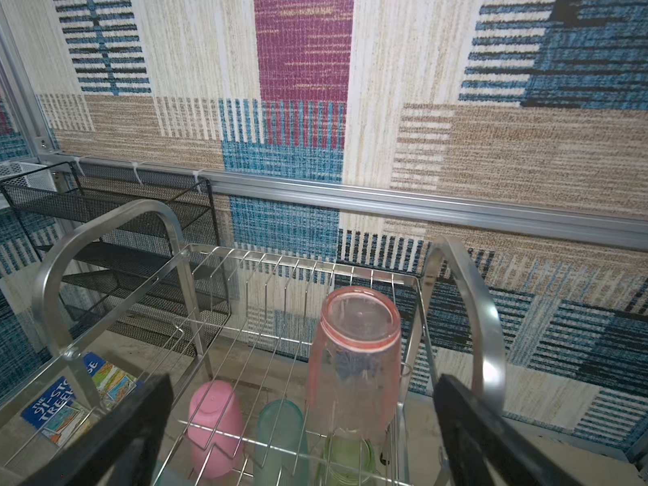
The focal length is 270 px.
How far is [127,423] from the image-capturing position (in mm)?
69

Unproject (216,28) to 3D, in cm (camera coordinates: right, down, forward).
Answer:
(-15.5, -28.6, 37.6)

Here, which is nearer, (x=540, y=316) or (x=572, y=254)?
(x=572, y=254)

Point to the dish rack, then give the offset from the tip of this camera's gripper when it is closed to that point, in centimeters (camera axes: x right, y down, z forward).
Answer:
[56, 295], offset (-20.5, -1.1, 10.7)

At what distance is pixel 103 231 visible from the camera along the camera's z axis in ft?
0.769

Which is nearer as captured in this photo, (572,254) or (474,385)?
(474,385)

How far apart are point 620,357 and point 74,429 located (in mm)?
876

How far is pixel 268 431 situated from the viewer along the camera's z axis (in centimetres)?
33.1

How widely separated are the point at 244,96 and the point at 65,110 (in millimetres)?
390

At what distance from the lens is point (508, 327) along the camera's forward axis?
0.499 meters

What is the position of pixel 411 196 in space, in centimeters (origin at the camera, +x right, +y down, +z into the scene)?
(12.3, -6.3, 40.4)

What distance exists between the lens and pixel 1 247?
0.500m

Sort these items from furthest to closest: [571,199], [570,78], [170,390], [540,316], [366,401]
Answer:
[540,316] > [571,199] > [570,78] > [366,401] > [170,390]

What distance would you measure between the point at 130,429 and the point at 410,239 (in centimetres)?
44.6

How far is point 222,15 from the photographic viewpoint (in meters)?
0.367

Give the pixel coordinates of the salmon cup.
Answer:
(353,366)

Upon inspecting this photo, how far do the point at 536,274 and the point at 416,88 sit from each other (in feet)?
1.057

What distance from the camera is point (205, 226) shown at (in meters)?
0.524

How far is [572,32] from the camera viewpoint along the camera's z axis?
31.4 cm
